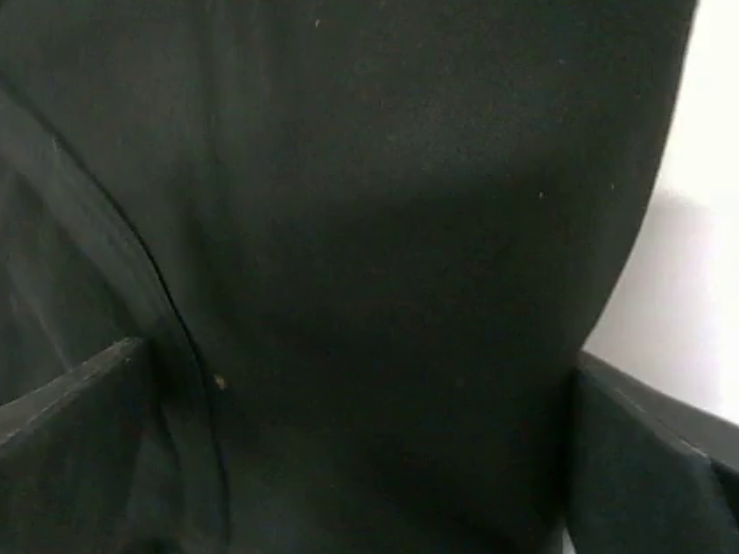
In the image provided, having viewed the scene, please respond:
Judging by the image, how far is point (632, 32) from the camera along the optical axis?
11.6cm

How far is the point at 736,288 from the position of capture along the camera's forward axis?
0.128 metres

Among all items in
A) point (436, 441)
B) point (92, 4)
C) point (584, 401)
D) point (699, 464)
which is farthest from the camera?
point (92, 4)

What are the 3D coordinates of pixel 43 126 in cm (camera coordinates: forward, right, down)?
(17.8, -8.5, -3.9)

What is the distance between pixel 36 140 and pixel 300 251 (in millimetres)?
87

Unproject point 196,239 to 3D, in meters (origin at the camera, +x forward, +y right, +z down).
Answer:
(0.157, -0.039, -0.009)

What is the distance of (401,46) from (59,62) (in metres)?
0.097

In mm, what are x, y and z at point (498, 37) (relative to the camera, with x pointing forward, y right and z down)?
(123, 23, -43)

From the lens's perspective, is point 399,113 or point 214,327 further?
point 214,327

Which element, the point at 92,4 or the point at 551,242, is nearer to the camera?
the point at 551,242

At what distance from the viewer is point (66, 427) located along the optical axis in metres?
0.103

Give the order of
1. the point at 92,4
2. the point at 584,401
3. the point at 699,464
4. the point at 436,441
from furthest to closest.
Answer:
the point at 92,4, the point at 436,441, the point at 584,401, the point at 699,464

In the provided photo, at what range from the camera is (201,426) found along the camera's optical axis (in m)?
0.167

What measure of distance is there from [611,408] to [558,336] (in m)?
0.026

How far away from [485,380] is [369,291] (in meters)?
0.029

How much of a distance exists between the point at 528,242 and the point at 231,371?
0.240 ft

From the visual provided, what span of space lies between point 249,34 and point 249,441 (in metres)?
0.091

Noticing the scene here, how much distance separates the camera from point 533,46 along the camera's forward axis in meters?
0.120

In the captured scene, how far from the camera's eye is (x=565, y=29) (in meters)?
0.118

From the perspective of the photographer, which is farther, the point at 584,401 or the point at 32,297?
the point at 32,297

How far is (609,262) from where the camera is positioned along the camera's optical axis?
0.432 ft

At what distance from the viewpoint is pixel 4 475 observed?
3.36 inches

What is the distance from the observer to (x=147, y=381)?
0.145 meters
